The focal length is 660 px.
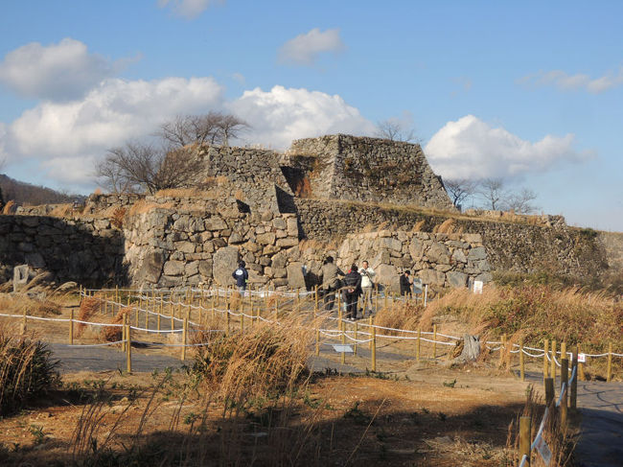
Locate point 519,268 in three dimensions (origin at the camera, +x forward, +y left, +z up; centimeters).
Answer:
(3606, -1144, -195)

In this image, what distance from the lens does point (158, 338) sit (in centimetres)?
1225

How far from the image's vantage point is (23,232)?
21531mm

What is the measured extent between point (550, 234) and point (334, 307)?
24812 millimetres

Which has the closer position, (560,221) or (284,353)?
(284,353)

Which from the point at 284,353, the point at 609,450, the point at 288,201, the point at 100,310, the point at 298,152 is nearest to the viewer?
the point at 609,450

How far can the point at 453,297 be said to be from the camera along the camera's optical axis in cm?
1752

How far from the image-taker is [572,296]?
17.6 meters

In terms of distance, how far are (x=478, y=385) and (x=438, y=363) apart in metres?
1.80

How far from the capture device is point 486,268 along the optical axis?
22.1 meters

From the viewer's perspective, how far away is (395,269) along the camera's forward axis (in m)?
21.2

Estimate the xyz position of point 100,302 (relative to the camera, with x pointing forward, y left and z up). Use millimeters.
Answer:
(14516, 4667, -1524)

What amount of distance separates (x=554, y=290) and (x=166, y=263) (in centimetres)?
1155

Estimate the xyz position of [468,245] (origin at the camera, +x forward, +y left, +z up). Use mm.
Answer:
(22219, -5297, -389)

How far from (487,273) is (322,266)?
5.91 meters

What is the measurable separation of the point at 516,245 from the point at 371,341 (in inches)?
1077

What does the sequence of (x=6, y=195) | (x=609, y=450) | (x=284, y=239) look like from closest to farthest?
(x=609, y=450), (x=284, y=239), (x=6, y=195)

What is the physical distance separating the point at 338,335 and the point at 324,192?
2369cm

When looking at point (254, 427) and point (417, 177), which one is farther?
point (417, 177)

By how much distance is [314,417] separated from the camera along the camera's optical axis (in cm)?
536

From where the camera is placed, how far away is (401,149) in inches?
1581

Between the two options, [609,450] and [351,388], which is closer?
[609,450]

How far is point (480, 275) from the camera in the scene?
2191 centimetres
